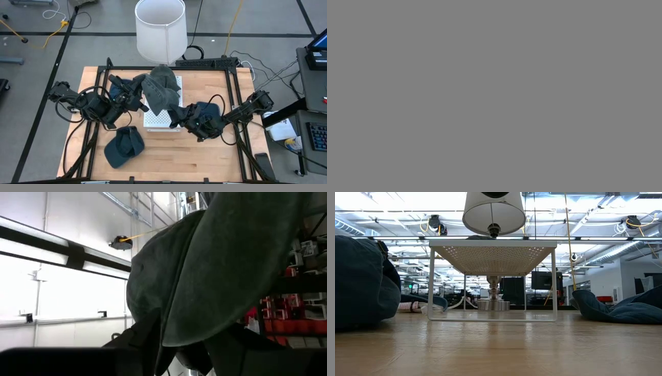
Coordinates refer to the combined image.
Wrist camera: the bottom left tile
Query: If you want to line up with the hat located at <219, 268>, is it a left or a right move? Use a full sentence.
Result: Compared with the jaws, the hat located at <219, 268> is off to the right.
